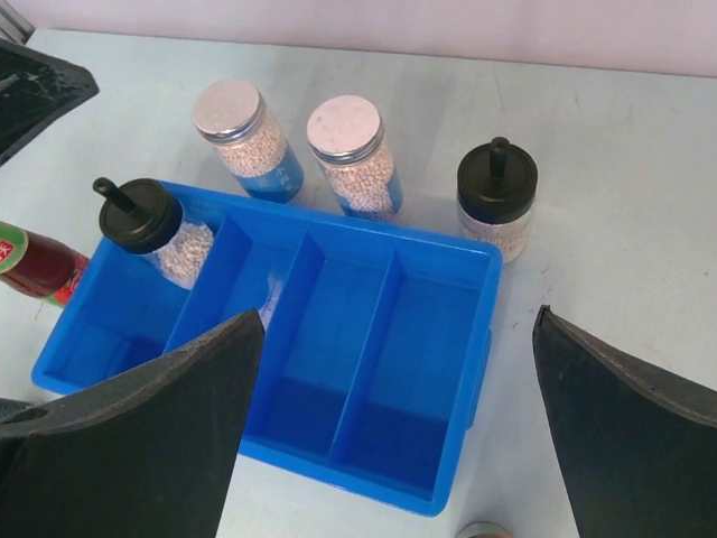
Find the distance between point x=19, y=80 and the camera.
Answer:
225 mm
Quick one: point x=524, y=215 or point x=672, y=513, which is farther out from the camera?
Answer:
point x=524, y=215
What's the depth to point x=112, y=404?
Answer:
84 mm
camera to point x=382, y=423 distance pls
Answer:
410 mm
Calculate the distance from point x=672, y=513 to point x=531, y=266.
Answer:
388 mm
What is the depth value of point x=531, y=266?
Answer:
439 mm
